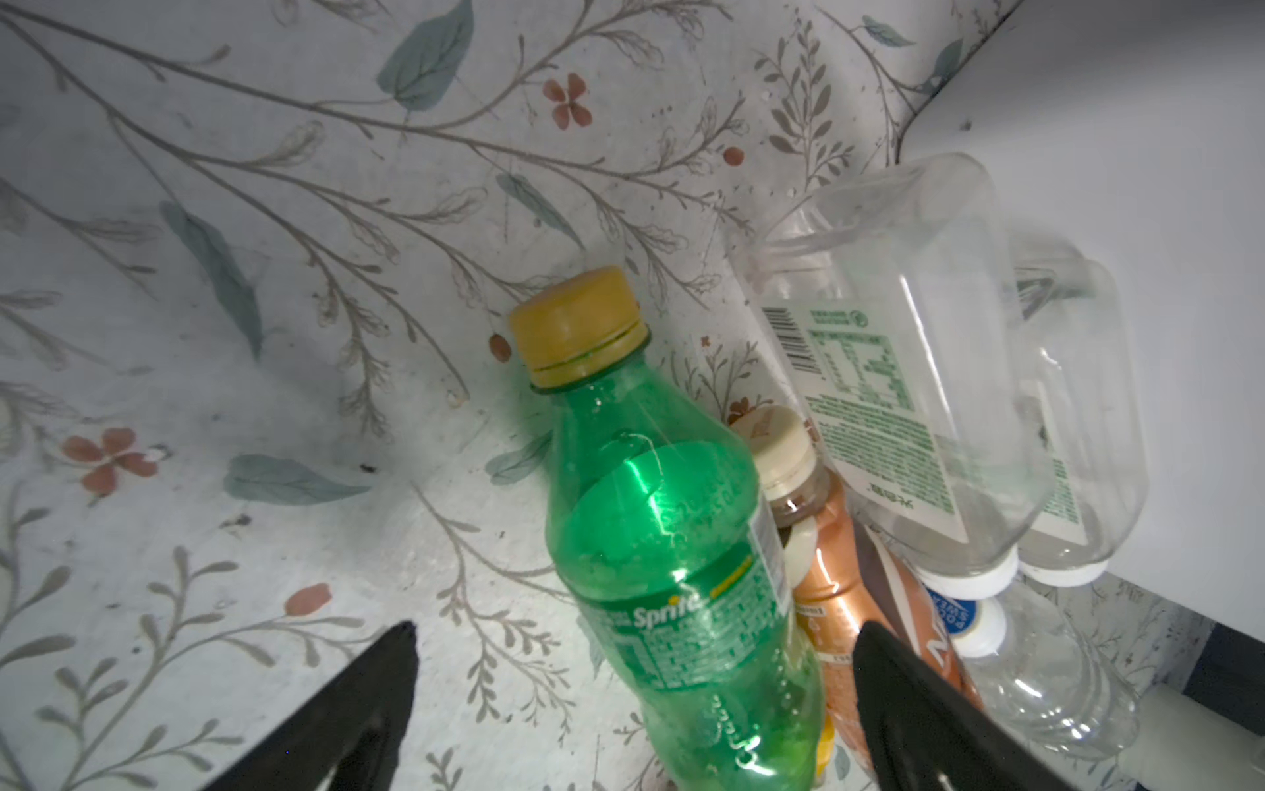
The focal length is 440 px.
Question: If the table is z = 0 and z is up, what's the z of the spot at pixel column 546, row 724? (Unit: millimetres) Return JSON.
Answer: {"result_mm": 0}

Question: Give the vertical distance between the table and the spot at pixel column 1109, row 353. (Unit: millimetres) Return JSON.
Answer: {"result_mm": 63}

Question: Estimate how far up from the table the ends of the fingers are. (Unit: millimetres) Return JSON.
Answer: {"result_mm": 62}

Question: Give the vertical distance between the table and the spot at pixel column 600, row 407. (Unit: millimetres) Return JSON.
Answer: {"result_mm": 42}

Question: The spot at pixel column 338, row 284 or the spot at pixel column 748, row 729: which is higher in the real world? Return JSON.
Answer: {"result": "spot at pixel column 748, row 729"}

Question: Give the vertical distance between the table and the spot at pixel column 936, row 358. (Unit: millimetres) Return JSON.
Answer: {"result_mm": 62}

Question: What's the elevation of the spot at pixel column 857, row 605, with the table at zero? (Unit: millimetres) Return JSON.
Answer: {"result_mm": 45}

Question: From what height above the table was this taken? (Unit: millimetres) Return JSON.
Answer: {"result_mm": 137}

